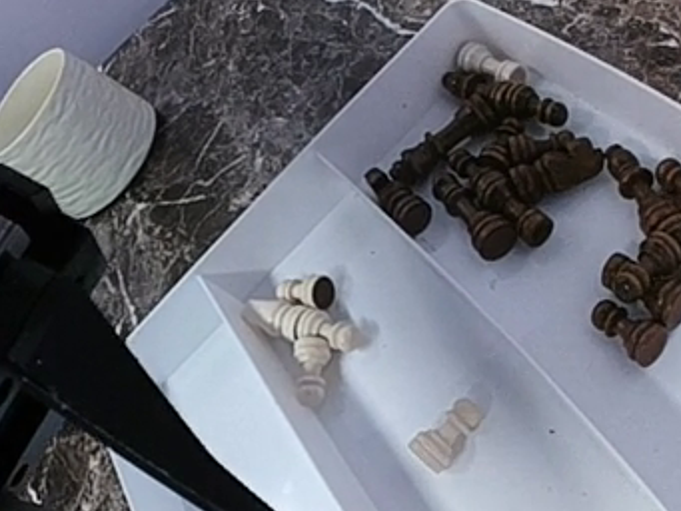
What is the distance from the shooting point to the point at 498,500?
0.23 meters

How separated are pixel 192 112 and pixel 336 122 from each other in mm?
176

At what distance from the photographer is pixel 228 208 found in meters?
0.38

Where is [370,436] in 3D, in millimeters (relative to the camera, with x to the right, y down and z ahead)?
(13, 71, 264)

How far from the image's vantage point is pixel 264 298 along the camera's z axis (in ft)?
1.05

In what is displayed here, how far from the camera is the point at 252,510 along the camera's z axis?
14.3 cm

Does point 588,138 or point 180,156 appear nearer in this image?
point 588,138

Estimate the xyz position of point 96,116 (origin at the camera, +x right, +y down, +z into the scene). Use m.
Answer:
(-0.156, -0.094, 0.422)

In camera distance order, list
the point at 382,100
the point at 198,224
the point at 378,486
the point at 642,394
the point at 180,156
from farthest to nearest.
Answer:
the point at 180,156
the point at 198,224
the point at 382,100
the point at 378,486
the point at 642,394

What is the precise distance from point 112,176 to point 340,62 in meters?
0.17

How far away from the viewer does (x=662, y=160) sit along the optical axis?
24.8 centimetres

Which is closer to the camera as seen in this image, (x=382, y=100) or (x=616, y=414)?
(x=616, y=414)

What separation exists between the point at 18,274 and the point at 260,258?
201 mm

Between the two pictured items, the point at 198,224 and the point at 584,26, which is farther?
the point at 198,224

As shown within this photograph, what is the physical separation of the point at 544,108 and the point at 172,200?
0.777ft

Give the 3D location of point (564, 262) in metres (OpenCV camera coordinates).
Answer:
(0.086, 0.001, 0.255)

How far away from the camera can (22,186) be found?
0.426 feet

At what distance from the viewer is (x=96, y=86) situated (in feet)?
1.40

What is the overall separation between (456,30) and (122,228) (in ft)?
0.82

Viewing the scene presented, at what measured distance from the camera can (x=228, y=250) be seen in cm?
31.7

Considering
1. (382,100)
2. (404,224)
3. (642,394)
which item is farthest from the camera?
(382,100)

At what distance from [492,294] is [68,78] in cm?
30.2

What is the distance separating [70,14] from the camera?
585 millimetres
